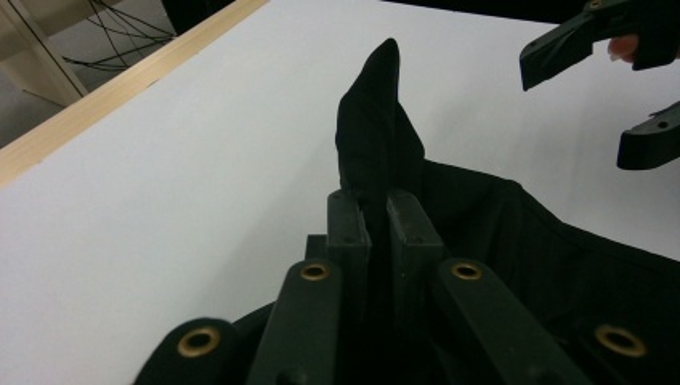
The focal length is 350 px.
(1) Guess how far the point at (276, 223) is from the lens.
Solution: 247 millimetres.
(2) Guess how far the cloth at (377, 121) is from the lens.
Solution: 131 millimetres.
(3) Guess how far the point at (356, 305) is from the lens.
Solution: 82 millimetres.
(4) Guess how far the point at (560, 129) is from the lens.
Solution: 285 millimetres.
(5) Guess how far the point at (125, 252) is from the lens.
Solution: 242 millimetres.
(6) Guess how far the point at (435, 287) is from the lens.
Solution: 71 millimetres.
